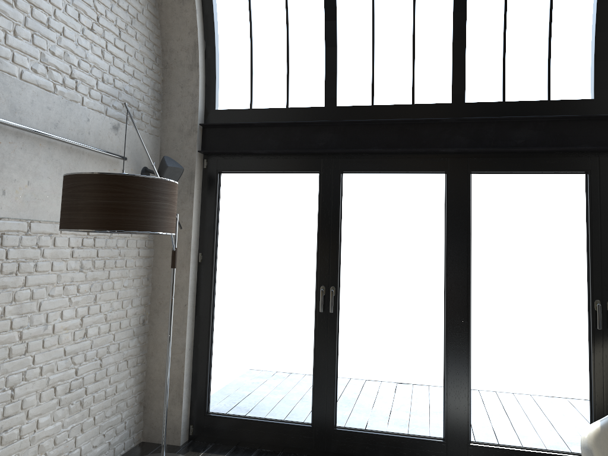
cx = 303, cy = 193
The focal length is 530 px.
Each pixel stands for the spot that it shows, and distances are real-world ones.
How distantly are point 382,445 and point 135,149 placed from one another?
2.97 metres

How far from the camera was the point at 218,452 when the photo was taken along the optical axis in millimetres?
4110

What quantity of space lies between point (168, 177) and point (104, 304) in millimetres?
1061

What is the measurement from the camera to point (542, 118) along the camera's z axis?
390 cm

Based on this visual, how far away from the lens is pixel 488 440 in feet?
15.0

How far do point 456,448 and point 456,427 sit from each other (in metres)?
0.15

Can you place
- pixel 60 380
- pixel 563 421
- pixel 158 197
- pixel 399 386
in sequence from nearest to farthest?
pixel 158 197 < pixel 60 380 < pixel 563 421 < pixel 399 386

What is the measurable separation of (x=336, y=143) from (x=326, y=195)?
43cm

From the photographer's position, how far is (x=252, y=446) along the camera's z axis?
13.8 ft

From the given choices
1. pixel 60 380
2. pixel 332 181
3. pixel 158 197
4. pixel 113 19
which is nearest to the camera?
pixel 158 197

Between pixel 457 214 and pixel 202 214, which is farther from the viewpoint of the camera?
pixel 202 214

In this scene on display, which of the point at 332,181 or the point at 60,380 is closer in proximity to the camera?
the point at 60,380

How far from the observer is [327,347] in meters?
4.15

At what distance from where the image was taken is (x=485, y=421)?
16.7 ft

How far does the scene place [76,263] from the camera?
3458 mm

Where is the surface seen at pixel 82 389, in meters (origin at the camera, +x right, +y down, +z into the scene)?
(-1.49, 1.31, 3.53)

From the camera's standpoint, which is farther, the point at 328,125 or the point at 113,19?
the point at 328,125

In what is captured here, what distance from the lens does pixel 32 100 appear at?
306cm

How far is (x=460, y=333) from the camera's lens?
3.94m

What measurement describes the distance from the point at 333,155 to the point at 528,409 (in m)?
3.55

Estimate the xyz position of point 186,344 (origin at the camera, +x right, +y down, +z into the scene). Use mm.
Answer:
(-959, 1234, 4299)

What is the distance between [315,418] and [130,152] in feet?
8.29

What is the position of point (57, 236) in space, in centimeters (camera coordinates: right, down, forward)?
(-154, 27, 328)
